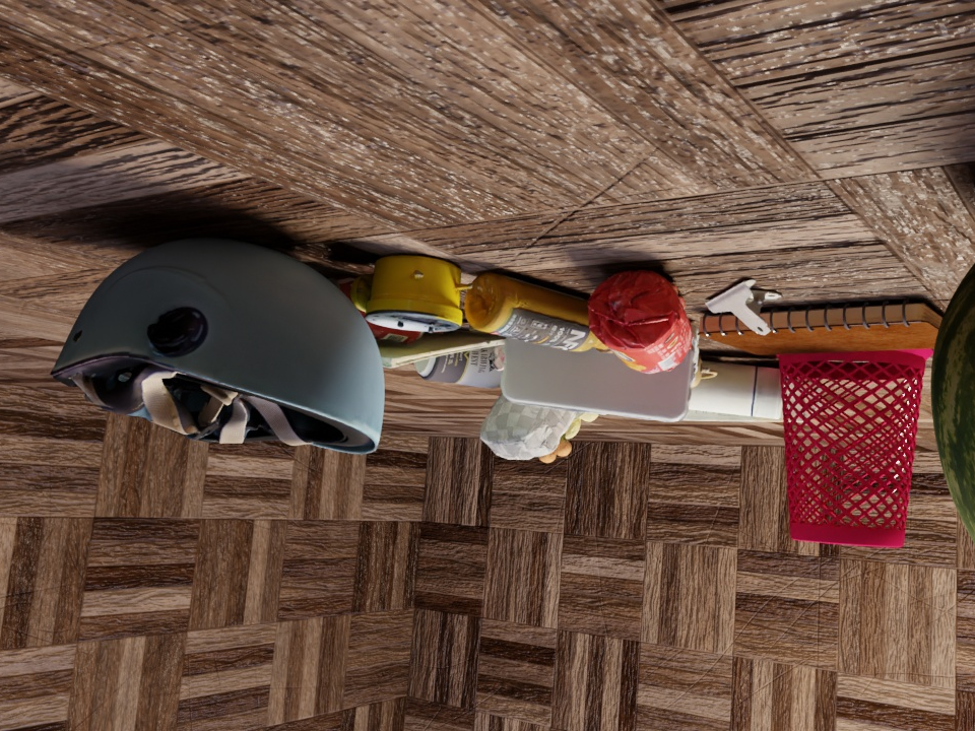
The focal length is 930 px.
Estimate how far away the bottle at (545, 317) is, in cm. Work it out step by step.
Edge pixels: (463, 313), (606, 346)
Real size ≈ 13.9 cm
Apparent size = √((606 - 463)² + (346 - 313)²) = 147 px
Distance = focal length × real size / apparent size = 930 × 13.9 / 147 = 87.9 cm
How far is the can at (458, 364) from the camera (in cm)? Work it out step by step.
Edge pixels: (417, 372), (503, 363)
Real size ≈ 10.7 cm
Apparent size = √((503 - 417)² + (372 - 363)²) = 86 px
Distance = focal length × real size / apparent size = 930 × 10.7 / 86 = 115.7 cm
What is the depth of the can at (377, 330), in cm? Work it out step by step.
Edge pixels: (346, 278), (407, 343)
Real size ≈ 8.6 cm
Apparent size = √((407 - 346)² + (343 - 278)²) = 89 px
Distance = focal length × real size / apparent size = 930 × 8.6 / 89 = 89.9 cm
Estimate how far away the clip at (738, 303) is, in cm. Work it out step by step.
Edge pixels: (705, 302), (770, 332)
Real size ≈ 6.5 cm
Apparent size = √((770 - 705)² + (332 - 302)²) = 72 px
Distance = focal length × real size / apparent size = 930 × 6.5 / 72 = 84.0 cm
